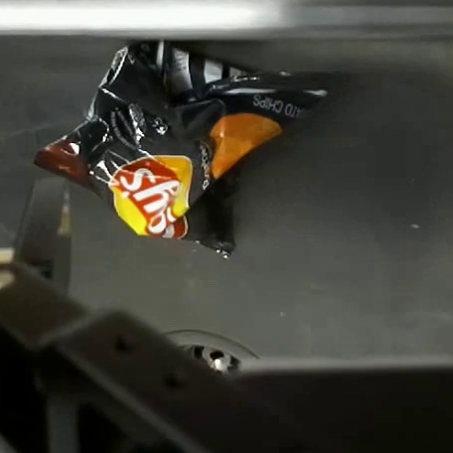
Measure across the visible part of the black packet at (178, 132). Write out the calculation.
Actual span ≈ 11.0 cm
Opposite edges: (122, 222), (224, 61)
Apparent span = √((224 − 122)² + (222 − 61)²) = 191 px
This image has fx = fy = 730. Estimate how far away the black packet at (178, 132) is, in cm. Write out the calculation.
Depth = focal length × actual span ÷ apparent span = 730 × 11.0 ÷ 191 = 42.0 cm
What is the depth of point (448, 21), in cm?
24.7
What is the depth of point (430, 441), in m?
0.082
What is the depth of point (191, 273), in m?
0.458
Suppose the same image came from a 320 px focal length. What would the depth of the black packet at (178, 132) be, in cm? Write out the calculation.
Depth = focal length × actual span ÷ apparent span = 320 × 11.0 ÷ 191 = 18.4 cm
